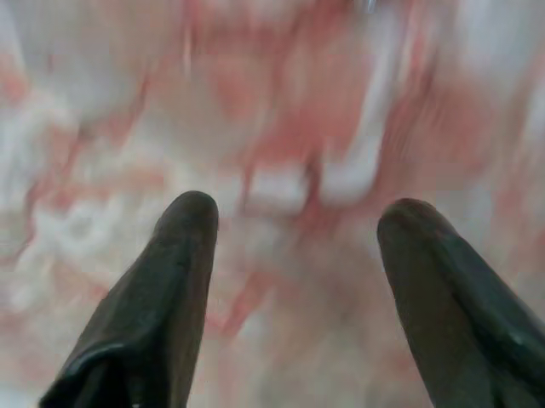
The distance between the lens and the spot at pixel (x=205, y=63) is 13 cm.
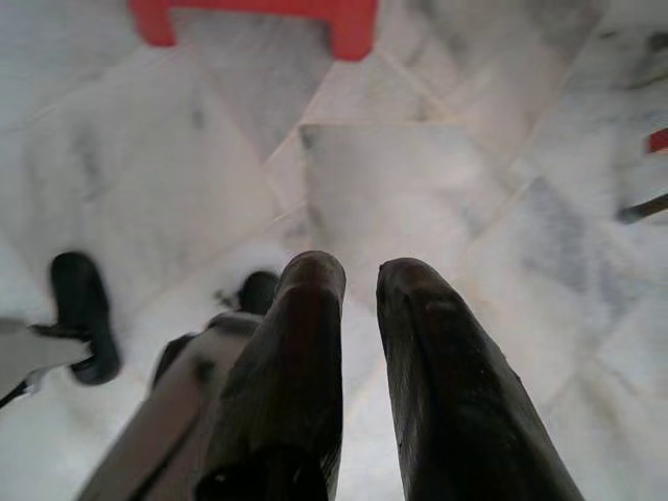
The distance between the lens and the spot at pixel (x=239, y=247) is 61 cm.
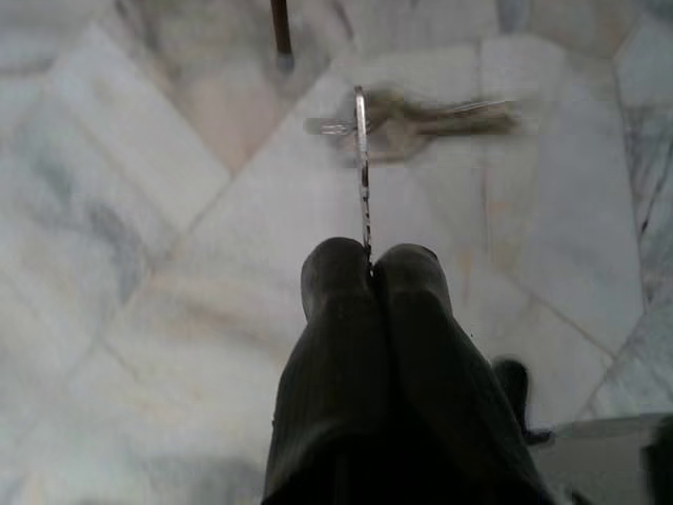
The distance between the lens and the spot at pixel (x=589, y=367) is 66 cm.
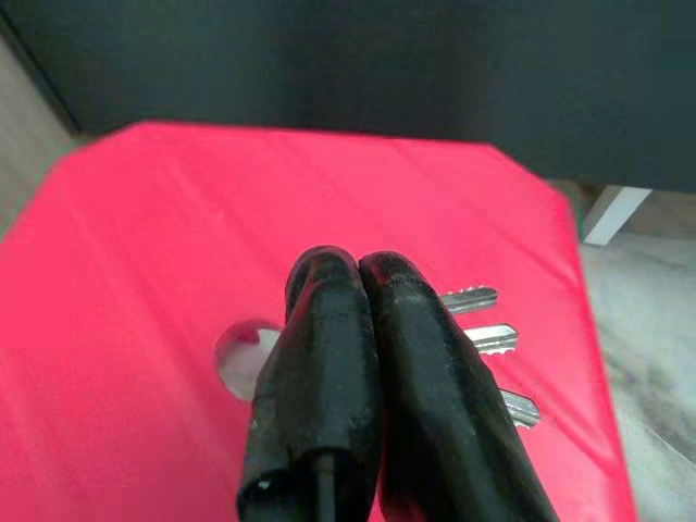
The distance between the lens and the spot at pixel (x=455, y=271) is 17 cm.
